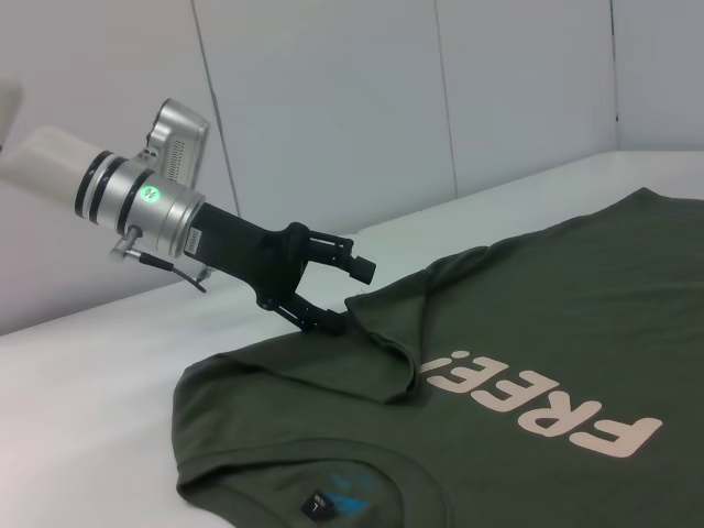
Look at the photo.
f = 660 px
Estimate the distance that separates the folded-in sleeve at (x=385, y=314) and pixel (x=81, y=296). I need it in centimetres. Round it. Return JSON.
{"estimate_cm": 44}
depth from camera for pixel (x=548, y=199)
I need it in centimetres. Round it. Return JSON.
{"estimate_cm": 99}
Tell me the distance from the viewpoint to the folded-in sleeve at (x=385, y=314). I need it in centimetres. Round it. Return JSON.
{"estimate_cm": 60}
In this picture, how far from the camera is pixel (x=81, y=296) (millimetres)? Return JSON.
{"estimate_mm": 839}
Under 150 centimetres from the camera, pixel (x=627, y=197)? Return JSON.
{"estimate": true}
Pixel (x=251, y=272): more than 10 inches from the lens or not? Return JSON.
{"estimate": true}
